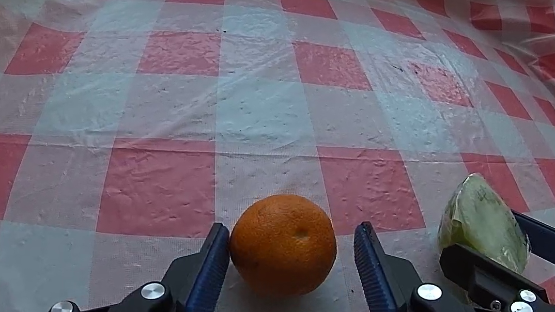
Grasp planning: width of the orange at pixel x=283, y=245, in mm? 40
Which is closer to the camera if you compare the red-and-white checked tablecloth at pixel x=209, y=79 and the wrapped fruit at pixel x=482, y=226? wrapped fruit
